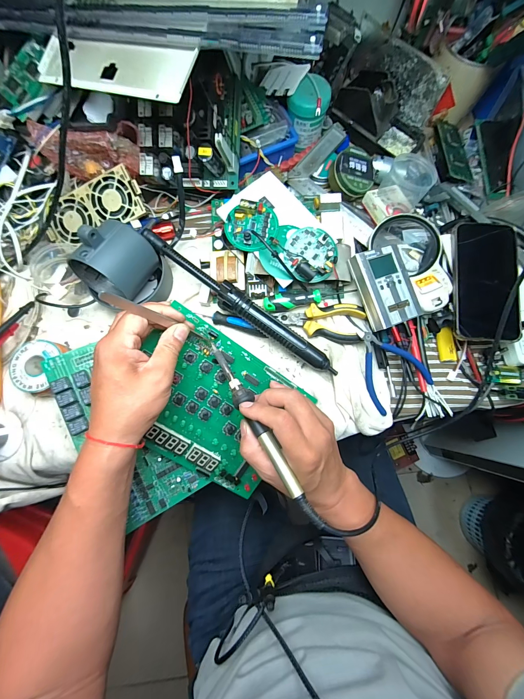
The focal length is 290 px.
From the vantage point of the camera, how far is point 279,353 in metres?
0.40

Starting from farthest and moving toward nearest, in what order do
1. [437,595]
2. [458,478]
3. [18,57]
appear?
[458,478]
[18,57]
[437,595]

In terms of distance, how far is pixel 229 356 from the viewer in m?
0.34

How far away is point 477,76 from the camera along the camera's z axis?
0.39m

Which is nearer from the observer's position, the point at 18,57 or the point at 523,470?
the point at 18,57

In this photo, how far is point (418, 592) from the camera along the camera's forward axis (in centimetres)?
29.4

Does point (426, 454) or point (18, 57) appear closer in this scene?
point (18, 57)

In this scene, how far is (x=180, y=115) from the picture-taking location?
36.3 cm

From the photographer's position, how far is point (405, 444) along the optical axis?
36.05 inches

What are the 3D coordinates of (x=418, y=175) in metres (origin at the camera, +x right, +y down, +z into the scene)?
(0.249, -0.276, 0.453)

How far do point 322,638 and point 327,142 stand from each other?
63.3cm

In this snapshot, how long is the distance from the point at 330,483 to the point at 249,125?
1.533 feet

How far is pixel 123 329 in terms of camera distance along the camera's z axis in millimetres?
251

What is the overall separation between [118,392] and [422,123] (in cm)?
58.2

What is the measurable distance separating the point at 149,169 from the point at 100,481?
1.223 feet

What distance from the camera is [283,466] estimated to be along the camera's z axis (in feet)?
0.90

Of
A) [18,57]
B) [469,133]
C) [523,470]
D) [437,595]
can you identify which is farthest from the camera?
[523,470]

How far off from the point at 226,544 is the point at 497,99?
0.79m

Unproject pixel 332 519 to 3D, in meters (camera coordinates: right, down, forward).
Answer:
(0.073, 0.176, 0.296)

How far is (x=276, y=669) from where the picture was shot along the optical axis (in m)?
0.27

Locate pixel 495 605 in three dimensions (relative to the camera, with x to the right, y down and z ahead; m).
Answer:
(0.236, 0.258, 0.289)

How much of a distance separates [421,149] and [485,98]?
0.10 m

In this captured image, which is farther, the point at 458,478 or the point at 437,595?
the point at 458,478
